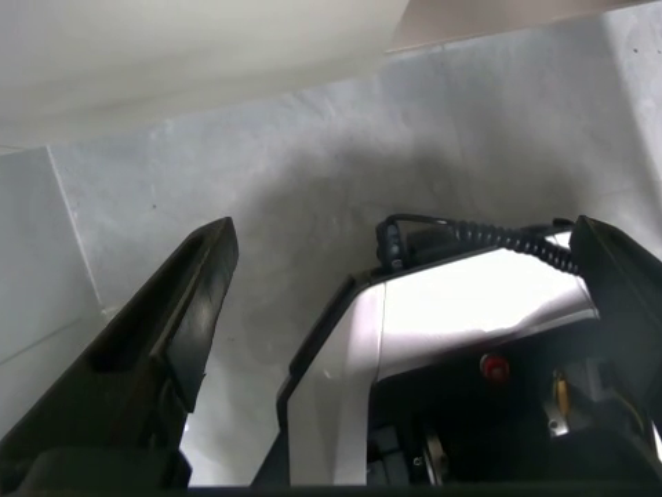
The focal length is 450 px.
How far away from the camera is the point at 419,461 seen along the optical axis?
501 mm

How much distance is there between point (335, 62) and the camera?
0.464 metres

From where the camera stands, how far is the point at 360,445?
18.39 inches

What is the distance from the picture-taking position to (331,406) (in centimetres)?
46.0

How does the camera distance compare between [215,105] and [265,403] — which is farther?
[265,403]

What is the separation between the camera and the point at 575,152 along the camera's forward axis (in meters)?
0.657

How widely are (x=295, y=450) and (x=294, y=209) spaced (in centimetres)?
32.7

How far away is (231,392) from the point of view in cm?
70.1

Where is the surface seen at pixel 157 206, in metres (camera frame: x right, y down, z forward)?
(-0.241, -0.058, 0.657)

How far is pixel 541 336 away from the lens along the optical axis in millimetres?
449

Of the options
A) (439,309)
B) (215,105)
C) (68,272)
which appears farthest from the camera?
(68,272)

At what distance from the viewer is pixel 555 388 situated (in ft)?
1.487

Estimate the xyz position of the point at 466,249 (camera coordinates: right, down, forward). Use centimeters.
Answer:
(13.2, 0.1, 43.0)

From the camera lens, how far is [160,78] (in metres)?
0.376

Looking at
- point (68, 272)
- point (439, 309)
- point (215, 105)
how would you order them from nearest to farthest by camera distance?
point (439, 309) < point (215, 105) < point (68, 272)

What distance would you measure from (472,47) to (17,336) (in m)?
0.670

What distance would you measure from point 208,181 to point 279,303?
20.0cm

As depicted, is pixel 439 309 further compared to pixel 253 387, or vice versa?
pixel 253 387

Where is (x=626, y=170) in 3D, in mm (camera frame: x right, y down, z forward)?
(459, -122, 661)

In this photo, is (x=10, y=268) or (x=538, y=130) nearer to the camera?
(x=10, y=268)

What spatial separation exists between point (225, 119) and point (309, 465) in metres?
0.455

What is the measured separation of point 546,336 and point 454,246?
0.138 metres

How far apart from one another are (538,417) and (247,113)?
1.733 feet
